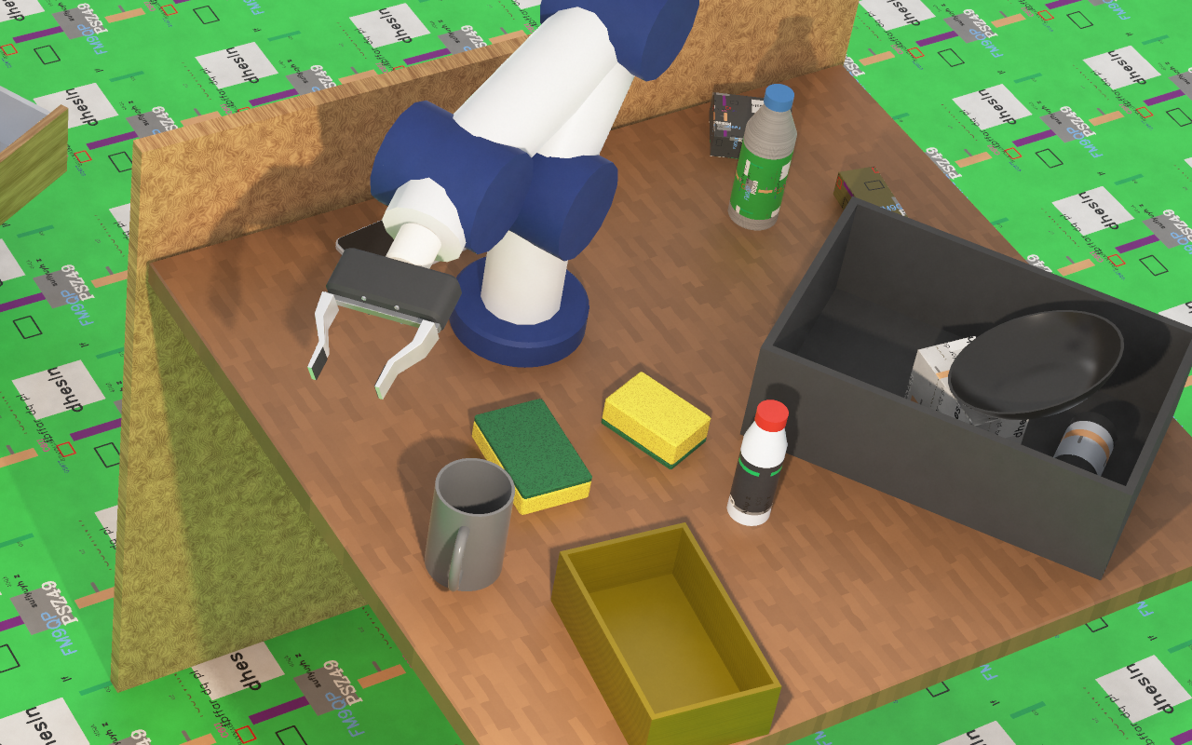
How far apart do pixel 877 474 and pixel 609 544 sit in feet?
1.061

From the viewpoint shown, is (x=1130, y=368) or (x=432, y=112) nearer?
(x=432, y=112)

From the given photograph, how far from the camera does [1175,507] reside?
10.211 ft

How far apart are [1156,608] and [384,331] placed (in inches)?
50.29

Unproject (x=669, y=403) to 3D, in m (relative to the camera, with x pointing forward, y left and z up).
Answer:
(3.071, -0.072, -0.031)

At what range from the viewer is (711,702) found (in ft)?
9.063

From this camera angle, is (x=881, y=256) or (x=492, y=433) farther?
(x=881, y=256)

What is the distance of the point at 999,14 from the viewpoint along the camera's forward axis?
4.813 metres

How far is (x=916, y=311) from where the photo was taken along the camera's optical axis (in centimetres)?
324.9

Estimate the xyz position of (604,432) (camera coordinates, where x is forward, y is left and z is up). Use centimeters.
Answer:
(308.0, -0.9, -5.9)

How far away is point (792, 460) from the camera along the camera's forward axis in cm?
308.7

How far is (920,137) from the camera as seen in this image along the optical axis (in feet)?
15.000

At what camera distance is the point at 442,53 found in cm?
456.1

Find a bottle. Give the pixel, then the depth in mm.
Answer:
[759, 465], 2958 mm

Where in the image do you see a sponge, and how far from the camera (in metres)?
[533, 455], 3.003 metres

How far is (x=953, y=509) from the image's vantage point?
3049mm

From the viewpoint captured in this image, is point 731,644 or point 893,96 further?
point 893,96

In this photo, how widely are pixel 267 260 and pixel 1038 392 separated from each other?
2.589ft

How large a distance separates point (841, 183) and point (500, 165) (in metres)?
0.571
